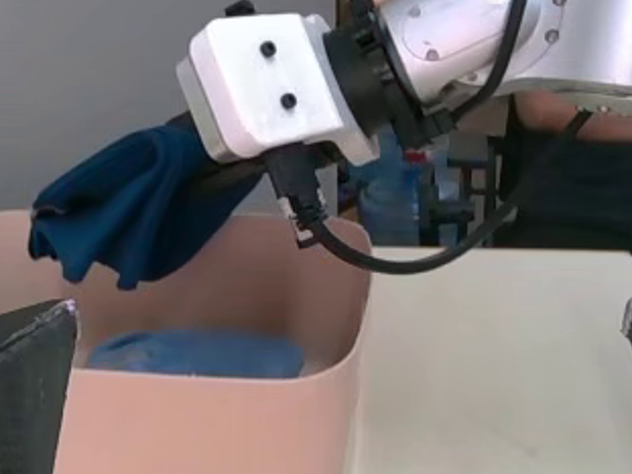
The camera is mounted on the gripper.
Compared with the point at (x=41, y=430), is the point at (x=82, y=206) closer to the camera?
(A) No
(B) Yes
A
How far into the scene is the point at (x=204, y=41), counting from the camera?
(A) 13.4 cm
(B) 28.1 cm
B
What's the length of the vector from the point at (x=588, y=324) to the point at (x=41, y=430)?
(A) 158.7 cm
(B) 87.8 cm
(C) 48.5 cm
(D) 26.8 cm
C
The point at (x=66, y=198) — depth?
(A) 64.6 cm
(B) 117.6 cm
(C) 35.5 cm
C
